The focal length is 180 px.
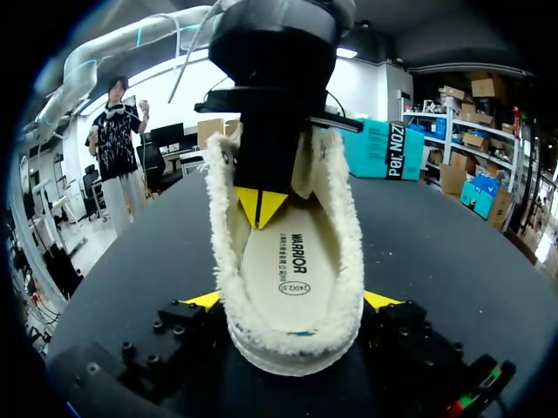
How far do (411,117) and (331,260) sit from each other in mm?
4436

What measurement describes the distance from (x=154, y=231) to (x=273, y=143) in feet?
0.654

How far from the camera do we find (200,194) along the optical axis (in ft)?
1.042

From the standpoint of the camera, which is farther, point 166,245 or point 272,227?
point 166,245

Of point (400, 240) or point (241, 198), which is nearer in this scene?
point (241, 198)

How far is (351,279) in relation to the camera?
0.245ft

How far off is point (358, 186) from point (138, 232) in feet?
1.308

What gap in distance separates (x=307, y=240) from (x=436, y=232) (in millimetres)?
196

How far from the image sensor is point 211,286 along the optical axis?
0.127 metres

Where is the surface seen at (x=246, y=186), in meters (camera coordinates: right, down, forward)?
(-0.035, -0.028, 0.139)

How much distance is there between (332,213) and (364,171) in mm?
356

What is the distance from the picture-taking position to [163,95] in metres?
2.161

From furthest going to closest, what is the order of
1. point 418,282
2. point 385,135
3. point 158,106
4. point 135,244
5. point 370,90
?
point 370,90 > point 158,106 > point 385,135 > point 135,244 > point 418,282

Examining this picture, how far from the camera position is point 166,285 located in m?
0.122

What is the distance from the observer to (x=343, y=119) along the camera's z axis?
0.117 m

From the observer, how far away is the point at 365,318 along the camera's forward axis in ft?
0.249

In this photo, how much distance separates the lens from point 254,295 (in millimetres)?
87

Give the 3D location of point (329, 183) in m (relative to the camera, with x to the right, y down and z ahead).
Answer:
(0.024, -0.024, 0.110)

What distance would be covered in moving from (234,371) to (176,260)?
12.2 cm

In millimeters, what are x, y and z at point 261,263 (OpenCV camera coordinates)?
(-18, 25, 111)

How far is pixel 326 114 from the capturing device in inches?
4.58

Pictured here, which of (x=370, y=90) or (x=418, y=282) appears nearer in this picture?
(x=418, y=282)

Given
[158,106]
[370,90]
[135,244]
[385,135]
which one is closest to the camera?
[135,244]
